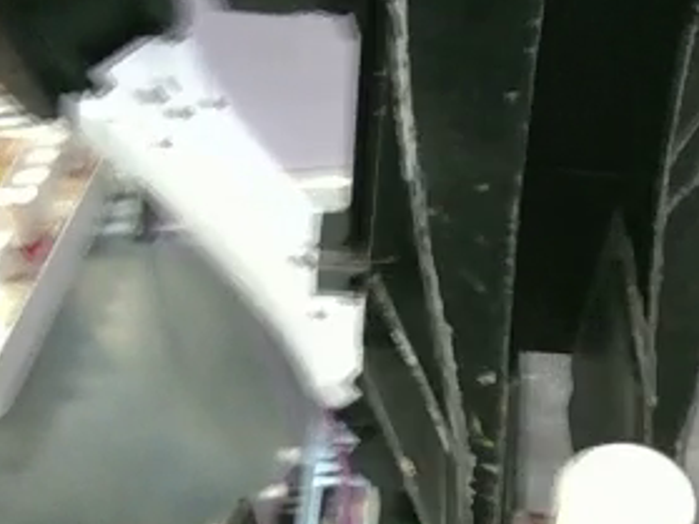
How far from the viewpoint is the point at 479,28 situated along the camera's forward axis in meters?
0.142

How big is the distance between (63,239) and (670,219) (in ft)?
2.291

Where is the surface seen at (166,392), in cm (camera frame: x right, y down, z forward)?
(-12.9, 9.3, 71.0)

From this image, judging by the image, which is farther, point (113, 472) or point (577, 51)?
point (113, 472)

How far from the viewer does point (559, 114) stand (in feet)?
0.542

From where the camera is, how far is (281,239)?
1.614 ft

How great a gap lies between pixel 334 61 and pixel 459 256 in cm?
63.0

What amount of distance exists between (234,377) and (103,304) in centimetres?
14.0

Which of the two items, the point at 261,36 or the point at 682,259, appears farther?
the point at 261,36

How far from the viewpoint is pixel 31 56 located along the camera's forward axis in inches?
18.66

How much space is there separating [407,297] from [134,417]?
1.832 feet

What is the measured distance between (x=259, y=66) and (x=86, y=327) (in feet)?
0.773

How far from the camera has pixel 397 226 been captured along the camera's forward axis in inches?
6.89

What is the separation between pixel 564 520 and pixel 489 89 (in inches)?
2.54

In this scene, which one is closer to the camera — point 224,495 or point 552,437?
point 552,437

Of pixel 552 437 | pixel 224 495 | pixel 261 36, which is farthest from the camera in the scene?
pixel 261 36

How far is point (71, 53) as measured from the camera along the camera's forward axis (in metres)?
0.480

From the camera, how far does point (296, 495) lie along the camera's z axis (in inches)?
24.63

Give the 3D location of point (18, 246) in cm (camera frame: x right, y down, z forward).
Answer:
(-24.4, -0.9, 77.0)

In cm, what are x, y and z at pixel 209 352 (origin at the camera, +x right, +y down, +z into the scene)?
(-10.1, 6.7, 72.7)

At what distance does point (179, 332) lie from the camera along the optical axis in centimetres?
74.7

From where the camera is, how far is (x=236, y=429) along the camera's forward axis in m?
0.674

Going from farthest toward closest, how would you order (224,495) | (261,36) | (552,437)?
(261,36) > (224,495) > (552,437)
